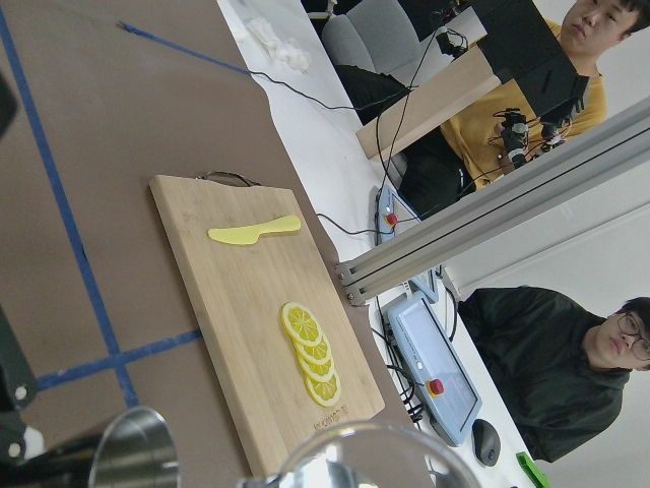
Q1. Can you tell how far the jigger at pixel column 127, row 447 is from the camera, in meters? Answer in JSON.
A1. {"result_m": 0.16}

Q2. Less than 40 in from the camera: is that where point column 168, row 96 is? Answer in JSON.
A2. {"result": true}

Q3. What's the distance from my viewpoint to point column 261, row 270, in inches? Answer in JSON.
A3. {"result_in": 22}

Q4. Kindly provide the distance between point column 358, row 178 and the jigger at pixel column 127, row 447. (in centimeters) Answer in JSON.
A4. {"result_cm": 110}

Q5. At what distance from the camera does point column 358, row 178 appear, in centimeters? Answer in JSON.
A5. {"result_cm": 123}

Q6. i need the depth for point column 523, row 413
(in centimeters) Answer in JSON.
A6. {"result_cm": 150}

